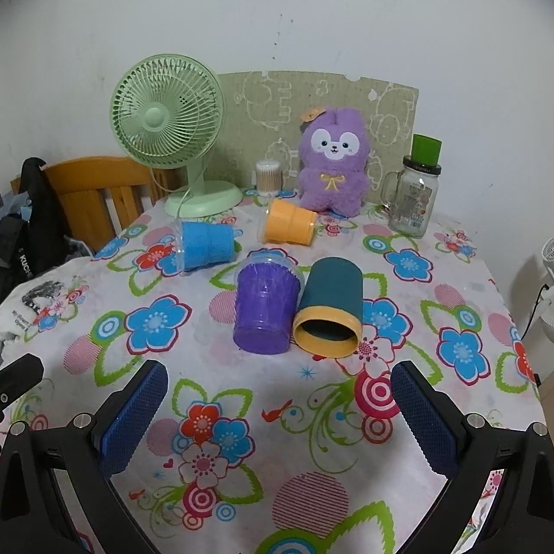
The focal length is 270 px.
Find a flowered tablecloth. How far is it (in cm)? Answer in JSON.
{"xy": [281, 424], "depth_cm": 21.0}
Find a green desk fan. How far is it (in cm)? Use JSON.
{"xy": [170, 132], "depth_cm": 35.9}
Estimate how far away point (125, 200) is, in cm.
67.1
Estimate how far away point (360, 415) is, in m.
0.21
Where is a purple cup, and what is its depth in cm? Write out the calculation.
Position in the image: (265, 306)
Endpoints: (234, 300), (298, 302)
Apparent span = √((298 - 234)² + (302 - 300)²) = 64 px
Real span ≈ 6.3 cm
Depth = focal length × real span / apparent span = 270 × 6.3 / 64 = 26.6 cm
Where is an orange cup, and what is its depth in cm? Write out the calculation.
Position in the image: (288, 221)
Endpoints: (265, 220), (314, 226)
Apparent span = √((314 - 265)² + (226 - 220)²) = 49 px
Real span ≈ 7.4 cm
Depth = focal length × real span / apparent span = 270 × 7.4 / 49 = 40.8 cm
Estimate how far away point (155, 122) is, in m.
0.34
